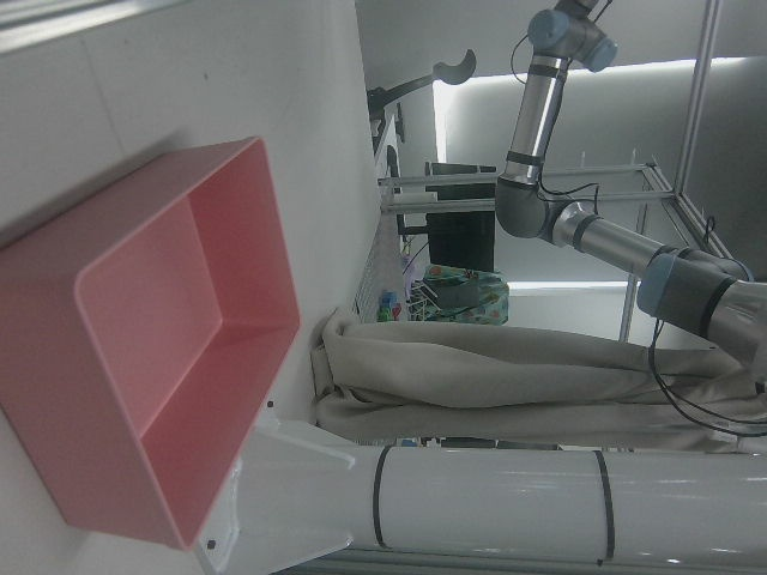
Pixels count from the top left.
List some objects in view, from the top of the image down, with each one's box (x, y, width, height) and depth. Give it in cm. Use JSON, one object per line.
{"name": "pink rectangular box", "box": [0, 139, 300, 410], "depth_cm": 53.7}
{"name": "beige cloth", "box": [313, 310, 454, 140], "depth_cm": 100.6}

